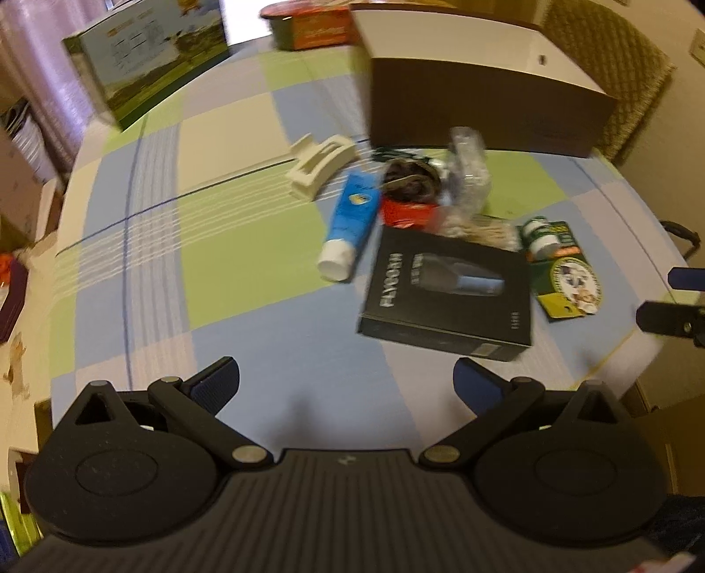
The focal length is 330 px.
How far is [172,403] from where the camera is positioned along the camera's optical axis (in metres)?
0.08

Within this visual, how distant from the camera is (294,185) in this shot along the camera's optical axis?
1.052ft

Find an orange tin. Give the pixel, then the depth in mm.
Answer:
(315, 25), 452 mm

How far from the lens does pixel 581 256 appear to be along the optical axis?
0.29 metres

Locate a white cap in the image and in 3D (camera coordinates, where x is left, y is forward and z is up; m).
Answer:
[336,261], at (0.009, 0.259, 0.017)

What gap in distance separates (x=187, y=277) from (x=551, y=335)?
1.112 feet

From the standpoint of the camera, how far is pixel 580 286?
0.882 feet

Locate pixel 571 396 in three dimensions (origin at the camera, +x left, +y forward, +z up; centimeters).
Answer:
(-6.8, 7.9, -3.5)

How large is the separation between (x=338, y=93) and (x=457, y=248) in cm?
32.4

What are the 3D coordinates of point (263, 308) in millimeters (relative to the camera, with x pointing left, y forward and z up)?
(71, 270, -22)

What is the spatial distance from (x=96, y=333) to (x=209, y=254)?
0.486 ft

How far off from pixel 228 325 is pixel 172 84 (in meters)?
0.47

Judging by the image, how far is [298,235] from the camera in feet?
1.00

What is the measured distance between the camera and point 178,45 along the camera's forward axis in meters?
0.40

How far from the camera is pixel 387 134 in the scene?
344 millimetres

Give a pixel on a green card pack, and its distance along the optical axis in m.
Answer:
(564, 274), 0.277 m

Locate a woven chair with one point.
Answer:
(616, 74)

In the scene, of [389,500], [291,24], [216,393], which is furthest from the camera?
[291,24]

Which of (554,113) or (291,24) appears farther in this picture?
(291,24)

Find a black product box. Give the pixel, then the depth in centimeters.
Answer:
[448, 292], 22.4 centimeters

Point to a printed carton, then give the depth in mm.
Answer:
[149, 67], 377 mm

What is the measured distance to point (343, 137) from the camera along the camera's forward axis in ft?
1.12

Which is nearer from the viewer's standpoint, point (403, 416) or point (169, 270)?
point (403, 416)
